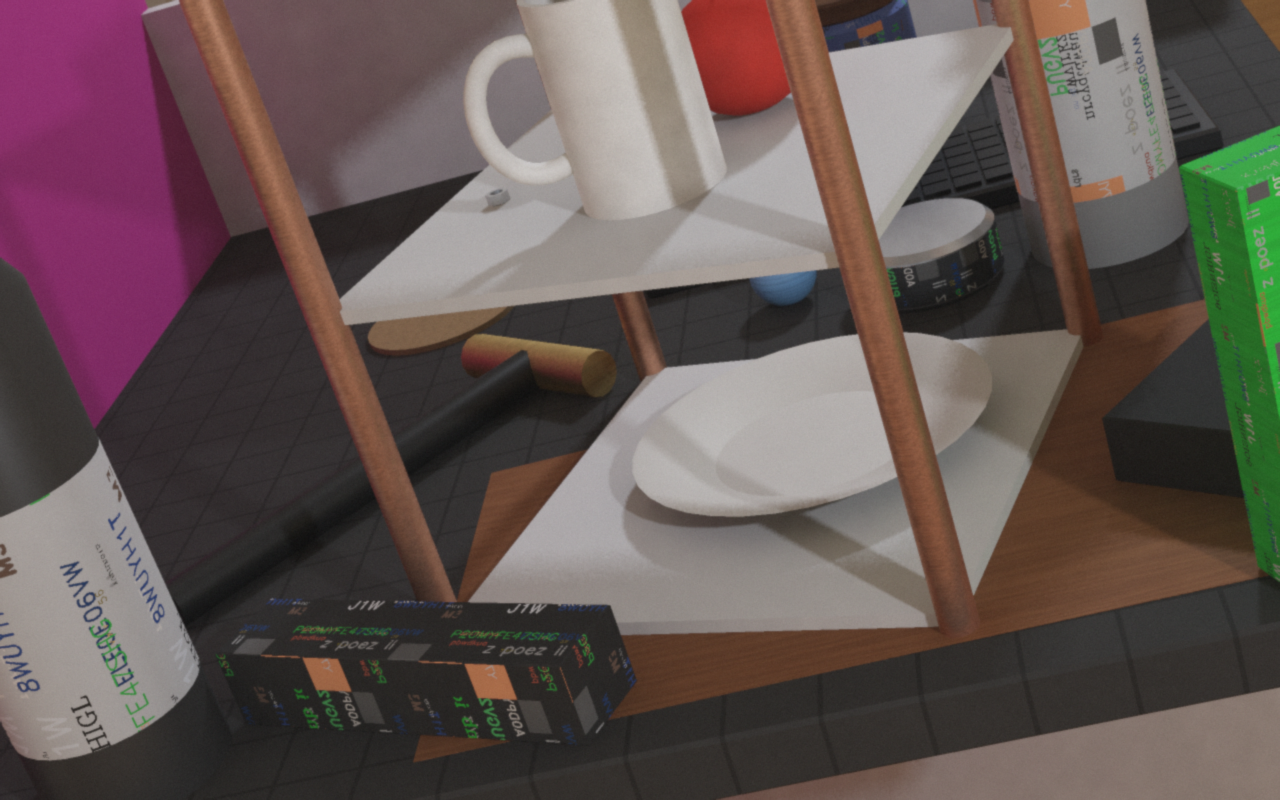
[request] Would you say the plate seen at (x=799, y=428) or the mug seen at (x=608, y=104) is farther from the camera? Answer in a sentence.
[reply] Ranking the plate seen at (x=799, y=428) and the mug seen at (x=608, y=104) by depth, the farther comes out as the plate.
[request] Would you say the nut seen at (x=497, y=197) or the surface at (x=811, y=219) is farther from the camera? Answer in a sentence.
[reply] Ranking the nut seen at (x=497, y=197) and the surface at (x=811, y=219) by depth, the farther comes out as the nut seen at (x=497, y=197).
[request] Would you say the box seen at (x=431, y=668) or the surface at (x=941, y=224) is farther from the camera? Answer in a sentence.
[reply] Ranking the box seen at (x=431, y=668) and the surface at (x=941, y=224) by depth, the farther comes out as the surface at (x=941, y=224).
[request] Would you say the surface at (x=682, y=0) or the surface at (x=673, y=254) is farther from the camera? Answer in a sentence.
[reply] Ranking the surface at (x=682, y=0) and the surface at (x=673, y=254) by depth, the farther comes out as the surface at (x=682, y=0).
[request] Would you say the surface at (x=1199, y=394) or the surface at (x=249, y=504) is farther from the camera? Answer in a sentence.
[reply] Ranking the surface at (x=1199, y=394) and the surface at (x=249, y=504) by depth, the farther comes out as the surface at (x=249, y=504).
[request] Give the depth of the surface at (x=455, y=799) relative to the camera. A rough figure will do. Answer in a sentence.
[reply] From the lens, the surface at (x=455, y=799) is about 83 centimetres away.
